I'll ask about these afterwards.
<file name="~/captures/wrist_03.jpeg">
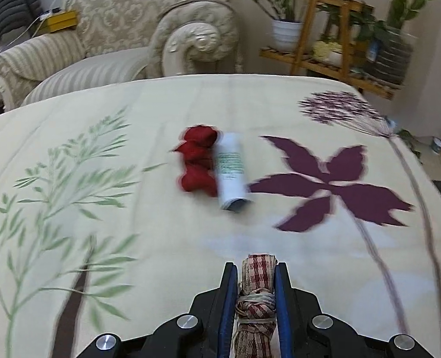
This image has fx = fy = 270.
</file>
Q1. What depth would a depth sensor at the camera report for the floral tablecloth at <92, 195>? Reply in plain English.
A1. Roughly 0.207 metres from the viewpoint.

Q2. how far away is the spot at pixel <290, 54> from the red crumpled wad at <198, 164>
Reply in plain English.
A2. The distance is about 0.946 metres.

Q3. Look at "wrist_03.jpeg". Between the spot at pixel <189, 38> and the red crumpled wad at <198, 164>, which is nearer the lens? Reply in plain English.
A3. The red crumpled wad at <198, 164> is closer to the camera.

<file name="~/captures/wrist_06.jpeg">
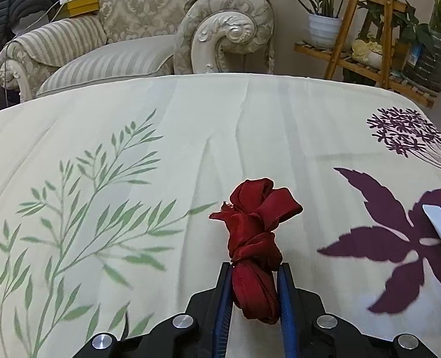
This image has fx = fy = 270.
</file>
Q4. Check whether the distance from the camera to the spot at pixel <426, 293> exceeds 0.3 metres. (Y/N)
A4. N

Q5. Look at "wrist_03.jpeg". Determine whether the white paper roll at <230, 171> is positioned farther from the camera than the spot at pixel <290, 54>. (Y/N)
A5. N

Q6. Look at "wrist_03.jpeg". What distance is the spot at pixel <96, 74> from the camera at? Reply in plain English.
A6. Close to 0.909 metres.

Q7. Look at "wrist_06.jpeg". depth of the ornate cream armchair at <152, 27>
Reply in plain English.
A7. Roughly 1.298 metres from the viewpoint.

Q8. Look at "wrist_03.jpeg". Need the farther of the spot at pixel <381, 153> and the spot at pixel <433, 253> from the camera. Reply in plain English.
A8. the spot at pixel <381, 153>

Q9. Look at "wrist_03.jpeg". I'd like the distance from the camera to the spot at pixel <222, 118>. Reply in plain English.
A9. Around 0.288 metres.

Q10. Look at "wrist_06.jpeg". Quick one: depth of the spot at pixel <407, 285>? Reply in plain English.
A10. About 0.118 metres.

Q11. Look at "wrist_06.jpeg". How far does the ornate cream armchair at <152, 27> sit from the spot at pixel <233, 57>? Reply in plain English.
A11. The distance is about 0.747 metres.

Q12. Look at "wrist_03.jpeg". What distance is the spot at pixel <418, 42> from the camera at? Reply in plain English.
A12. I'd estimate 1.034 metres.

